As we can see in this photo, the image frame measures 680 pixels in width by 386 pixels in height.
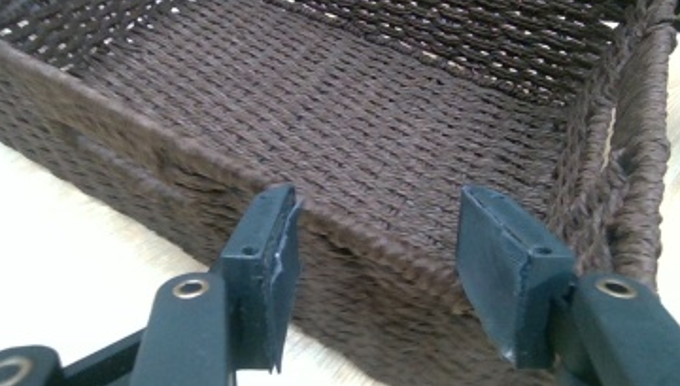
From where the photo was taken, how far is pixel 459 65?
0.332 m

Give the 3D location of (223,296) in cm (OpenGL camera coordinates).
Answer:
(-1.9, -1.7, -6.7)

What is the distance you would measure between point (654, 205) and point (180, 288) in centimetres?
12.8

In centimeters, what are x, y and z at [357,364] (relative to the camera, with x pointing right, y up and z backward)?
(0.9, -8.5, -20.4)

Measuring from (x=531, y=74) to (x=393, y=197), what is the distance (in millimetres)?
152

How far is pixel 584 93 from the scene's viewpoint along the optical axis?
285 millimetres

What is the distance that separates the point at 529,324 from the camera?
7.4 centimetres

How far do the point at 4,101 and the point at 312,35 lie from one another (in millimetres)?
228

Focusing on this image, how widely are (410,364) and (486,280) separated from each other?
0.101m

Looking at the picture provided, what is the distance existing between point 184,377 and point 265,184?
0.272 ft

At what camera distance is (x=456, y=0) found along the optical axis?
0.311 metres

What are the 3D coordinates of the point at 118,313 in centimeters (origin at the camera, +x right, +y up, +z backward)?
(-11.9, -6.5, -21.8)

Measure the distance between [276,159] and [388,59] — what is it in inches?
5.47

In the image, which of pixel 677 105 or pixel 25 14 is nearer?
pixel 25 14

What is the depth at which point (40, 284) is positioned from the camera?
22.6 centimetres

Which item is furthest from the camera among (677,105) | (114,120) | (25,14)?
(677,105)

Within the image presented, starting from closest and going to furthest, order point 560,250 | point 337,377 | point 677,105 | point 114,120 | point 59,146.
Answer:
1. point 560,250
2. point 114,120
3. point 337,377
4. point 59,146
5. point 677,105

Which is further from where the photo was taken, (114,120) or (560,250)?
(114,120)

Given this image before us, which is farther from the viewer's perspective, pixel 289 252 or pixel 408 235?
pixel 408 235

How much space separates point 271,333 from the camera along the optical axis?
75mm

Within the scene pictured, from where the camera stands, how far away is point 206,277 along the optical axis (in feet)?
0.235

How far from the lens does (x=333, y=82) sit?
1.056ft

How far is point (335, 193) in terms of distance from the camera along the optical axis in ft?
0.846
